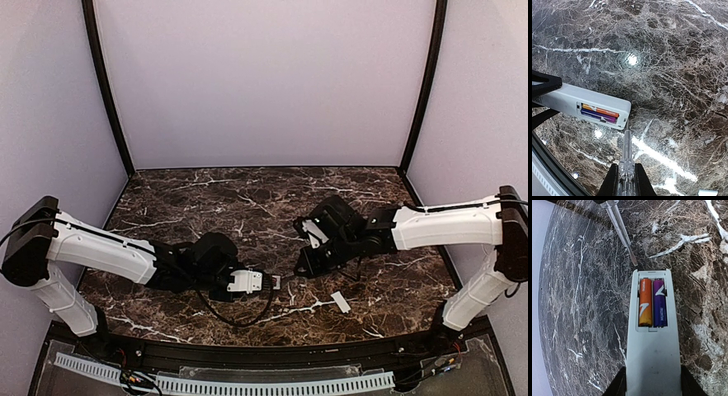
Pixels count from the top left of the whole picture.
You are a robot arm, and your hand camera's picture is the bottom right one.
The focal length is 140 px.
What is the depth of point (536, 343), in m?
0.420
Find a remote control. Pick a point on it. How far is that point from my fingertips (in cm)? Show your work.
Where the fingertips would meet: pixel (654, 372), depth ≈ 9.2 cm
Remote control: pixel (653, 355), depth ≈ 8.5 cm
Forward = object depth - fingertip depth = 8.5 - 9.2 = -0.7 cm
Right of the fingertips ≈ -0.1 cm
Down from the fingertips ≈ -1.8 cm
Distance = √(forward² + right² + down²) = √((-0.7)² + (-0.1)² + (-1.8)²) = 1.9 cm
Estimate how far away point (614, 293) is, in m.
0.182
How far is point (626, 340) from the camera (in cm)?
16.8
